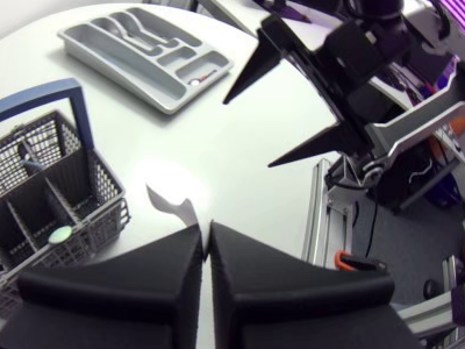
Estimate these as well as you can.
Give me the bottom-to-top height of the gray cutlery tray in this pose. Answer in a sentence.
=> In this pose, the height of the gray cutlery tray is 56 mm.
